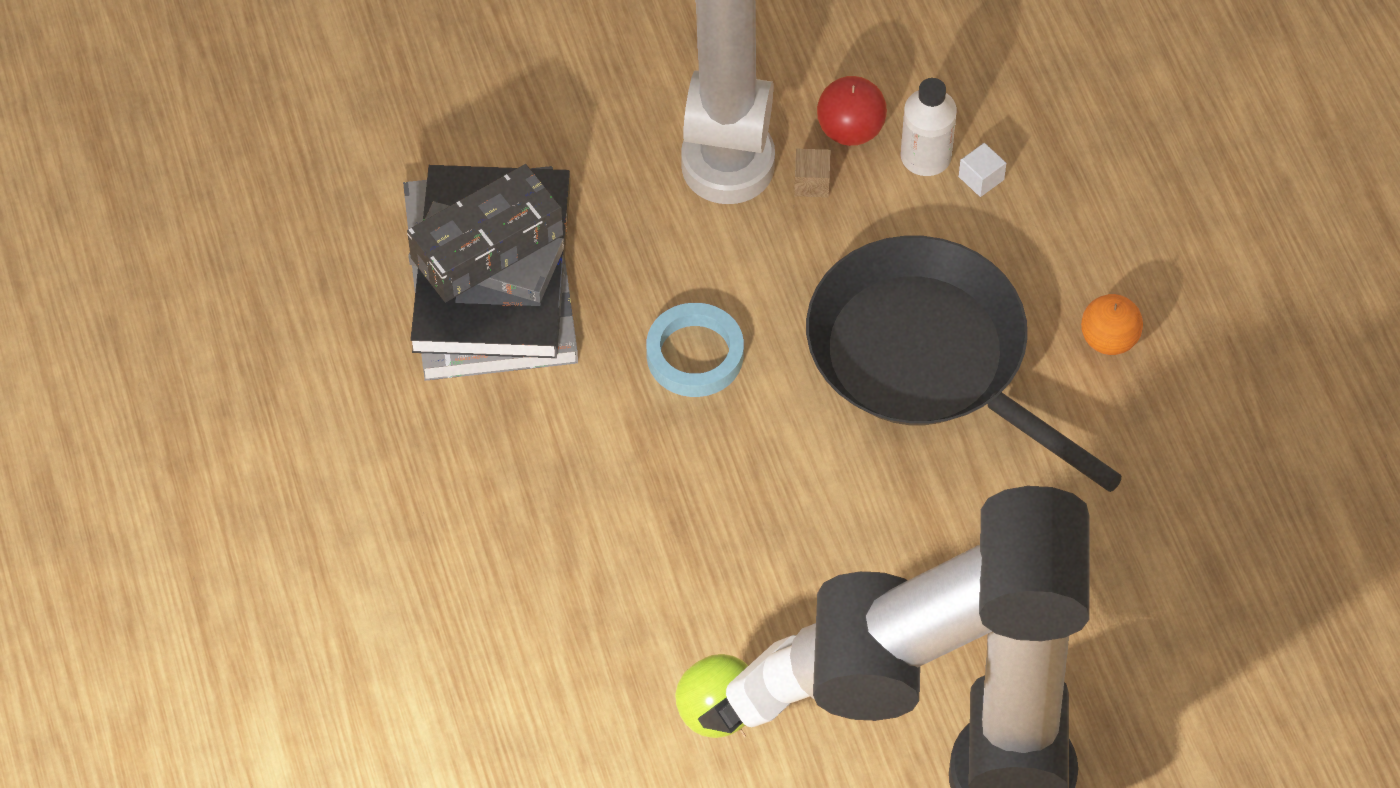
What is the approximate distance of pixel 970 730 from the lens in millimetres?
3404

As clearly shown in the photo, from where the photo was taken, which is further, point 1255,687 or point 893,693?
point 1255,687

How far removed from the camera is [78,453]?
368.0 cm

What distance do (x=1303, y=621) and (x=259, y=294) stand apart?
1.19 metres

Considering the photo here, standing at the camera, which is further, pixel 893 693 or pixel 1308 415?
pixel 1308 415

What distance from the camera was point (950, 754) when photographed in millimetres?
3498

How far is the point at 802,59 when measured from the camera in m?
3.95

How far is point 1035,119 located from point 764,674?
913 millimetres

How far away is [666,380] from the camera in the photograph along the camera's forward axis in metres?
3.70

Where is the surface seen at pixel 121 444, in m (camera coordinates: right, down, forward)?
(-0.622, 0.054, 3.685)

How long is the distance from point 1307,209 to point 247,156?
1.19 metres

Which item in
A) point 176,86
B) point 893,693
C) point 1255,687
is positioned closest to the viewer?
point 893,693

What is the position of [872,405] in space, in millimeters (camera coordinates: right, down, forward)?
(186, 12, 3705)

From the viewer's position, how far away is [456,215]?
3.68 m

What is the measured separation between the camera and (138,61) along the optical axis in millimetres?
3946

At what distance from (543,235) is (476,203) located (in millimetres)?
81

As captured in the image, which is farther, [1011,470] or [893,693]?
[1011,470]

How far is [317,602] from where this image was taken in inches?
141.24

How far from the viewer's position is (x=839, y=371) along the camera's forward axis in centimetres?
372.7

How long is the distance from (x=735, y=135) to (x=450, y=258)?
0.35m

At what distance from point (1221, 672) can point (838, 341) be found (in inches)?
21.93

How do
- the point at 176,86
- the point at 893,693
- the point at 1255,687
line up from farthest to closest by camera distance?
the point at 176,86, the point at 1255,687, the point at 893,693

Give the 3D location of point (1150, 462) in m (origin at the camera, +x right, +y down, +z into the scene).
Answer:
(0.483, 0.073, 3.673)
